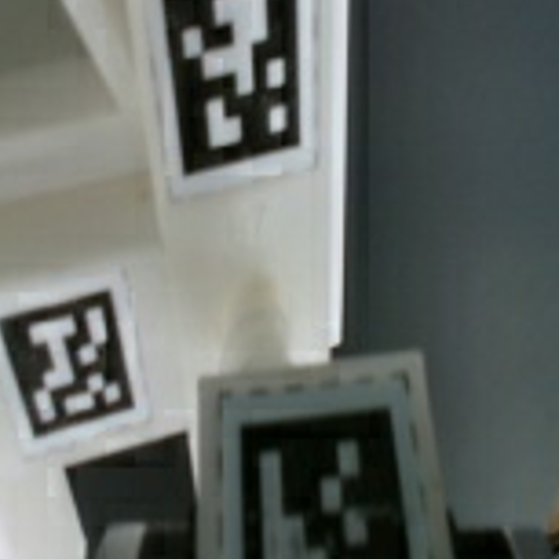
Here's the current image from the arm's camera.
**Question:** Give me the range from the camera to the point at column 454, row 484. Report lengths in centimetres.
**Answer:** Around 34.5 cm

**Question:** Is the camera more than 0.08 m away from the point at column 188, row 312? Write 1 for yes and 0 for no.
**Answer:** 1

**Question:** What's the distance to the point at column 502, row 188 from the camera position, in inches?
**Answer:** Around 9.8 in

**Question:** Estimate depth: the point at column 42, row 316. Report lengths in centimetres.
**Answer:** Around 10.1 cm

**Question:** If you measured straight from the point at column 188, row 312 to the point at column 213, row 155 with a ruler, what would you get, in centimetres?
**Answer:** Around 2.1 cm

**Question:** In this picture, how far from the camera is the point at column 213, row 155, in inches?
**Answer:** Around 3.6 in

